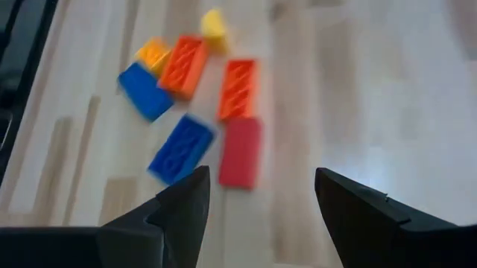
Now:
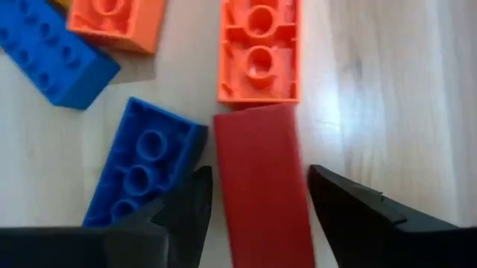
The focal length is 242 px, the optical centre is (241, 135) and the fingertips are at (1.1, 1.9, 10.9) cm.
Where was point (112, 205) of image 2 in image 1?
[165, 160]
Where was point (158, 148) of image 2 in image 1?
[190, 138]
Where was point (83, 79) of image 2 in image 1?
[158, 107]
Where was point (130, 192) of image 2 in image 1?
[174, 154]
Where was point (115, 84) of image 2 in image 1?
[169, 111]
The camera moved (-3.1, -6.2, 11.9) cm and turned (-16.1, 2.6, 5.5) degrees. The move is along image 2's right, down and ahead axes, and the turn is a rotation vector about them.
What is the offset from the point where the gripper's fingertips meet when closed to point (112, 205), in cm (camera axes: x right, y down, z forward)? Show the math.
Match in image 1: (165, 160)
Lens distortion: small
Without the rotation = (165, 160) rotated by (16.1, -2.6, -5.5) degrees = (152, 99)
Disparity in y = 99 - 205 = -106 px
Pixels from centre = 99 - 135 = -36 px
Depth = (focal length · move down - pixels from centre · move ahead) / disparity = (242 · (-6.2) - (-36) · 11.9) / (-106) = (-1500.4 - (-428.4)) / (-106) = -1072 / (-106) = 10.1 cm
Right of the camera = (x - centre x) · depth / focal length = (112 - 241) · 10.1 / 242 = -5.4 cm
Down from the camera = (y - centre y) · depth / focal length = (205 - 135) · 10.1 / 242 = 2.9 cm
From the fingertips = (right, down, depth) - fingertips = (-5.4, 2.9, 10.1) - (1.1, 1.9, 10.9) = (-6.5, 1.0, -0.8) cm
Between the fingers? no
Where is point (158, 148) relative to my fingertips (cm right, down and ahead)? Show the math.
Match in image 1: (190, 138)
Lens distortion: small
Without the rotation = (190, 138) rotated by (16.1, -2.6, -5.5) degrees = (174, 74)
Disparity in y = 74 - 148 = -74 px
Pixels from centre = 74 - 135 = -61 px
Depth = (focal length · move down - pixels from centre · move ahead) / disparity = (242 · (-6.2) - (-61) · 11.9) / (-74) = (-1500.4 - (-725.9)) / (-74) = -774.5 / (-74) = 10.5 cm
Right of the camera = (x - centre x) · depth / focal length = (158 - 241) · 10.5 / 242 = -3.6 cm
Down from the camera = (y - centre y) · depth / focal length = (148 - 135) · 10.5 / 242 = 0.6 cm
From the fingertips = (right, down, depth) - fingertips = (-3.6, 0.6, 10.5) - (1.1, 1.9, 10.9) = (-4.7, -1.3, -0.4) cm
Between the fingers? maybe
